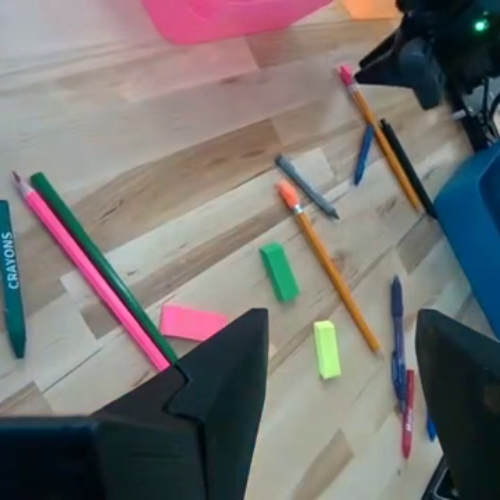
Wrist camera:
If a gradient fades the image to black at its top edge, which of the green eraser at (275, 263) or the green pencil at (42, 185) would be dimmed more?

the green pencil

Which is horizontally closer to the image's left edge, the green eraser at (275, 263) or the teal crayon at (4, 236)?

the teal crayon

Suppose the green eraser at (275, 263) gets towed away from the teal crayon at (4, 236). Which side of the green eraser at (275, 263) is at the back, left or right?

left

